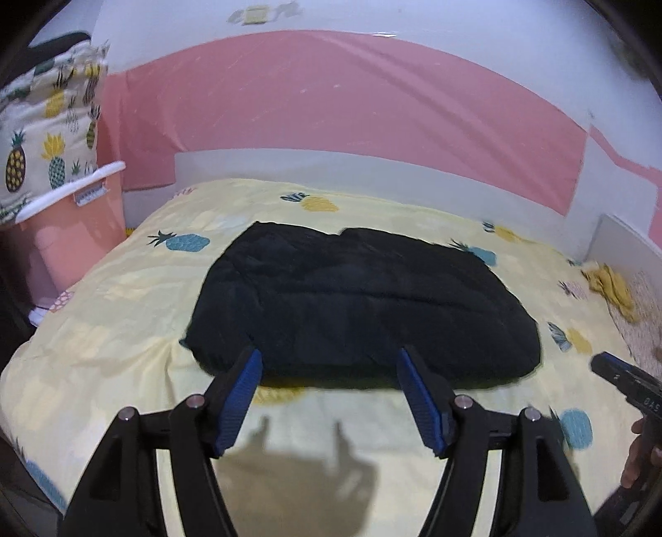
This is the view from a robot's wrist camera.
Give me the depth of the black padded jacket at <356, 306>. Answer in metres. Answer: Approximately 0.260 metres.
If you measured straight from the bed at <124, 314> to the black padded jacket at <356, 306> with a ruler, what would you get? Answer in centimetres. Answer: Approximately 36.3 centimetres.
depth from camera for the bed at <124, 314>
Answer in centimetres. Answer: Approximately 30.6 centimetres.
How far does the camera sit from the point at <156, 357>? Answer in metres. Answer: Approximately 0.258 metres.
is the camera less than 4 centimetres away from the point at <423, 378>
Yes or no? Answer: No.
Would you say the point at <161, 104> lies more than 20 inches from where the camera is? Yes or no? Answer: Yes.
